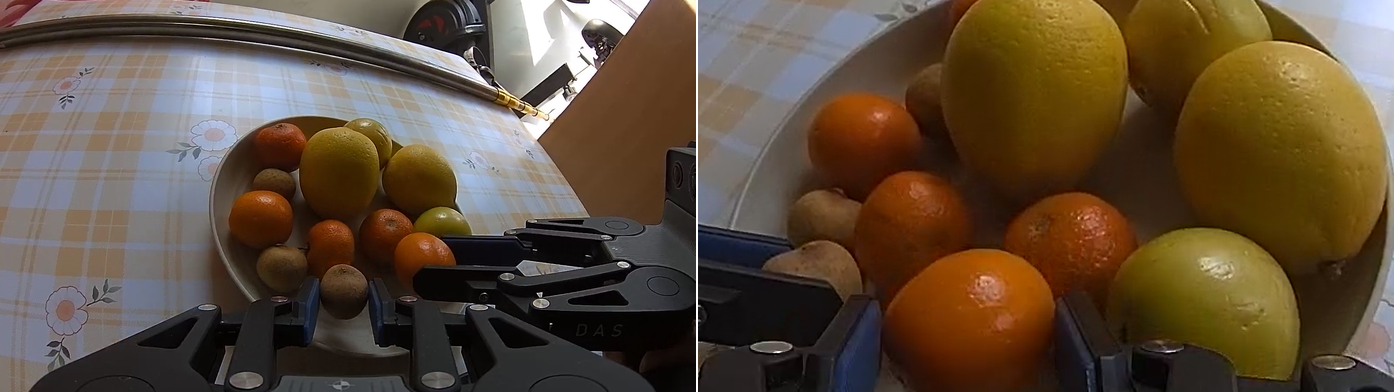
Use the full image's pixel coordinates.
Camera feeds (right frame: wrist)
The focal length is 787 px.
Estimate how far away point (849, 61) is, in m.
0.28
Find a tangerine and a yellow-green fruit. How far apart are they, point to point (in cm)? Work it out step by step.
Tangerine: at (970, 330), depth ≈ 14.2 cm
Yellow-green fruit: at (1204, 304), depth ≈ 15.5 cm
Difference across the image ≈ 4.8 cm
Depth difference = 15.5 − 14.2 = 1.3 cm
Straight-line distance = √(difference across the image² + depth difference²) = √(4.8² + 1.3²) = 5.0 cm
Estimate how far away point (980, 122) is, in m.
0.21
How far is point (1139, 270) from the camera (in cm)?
16.7
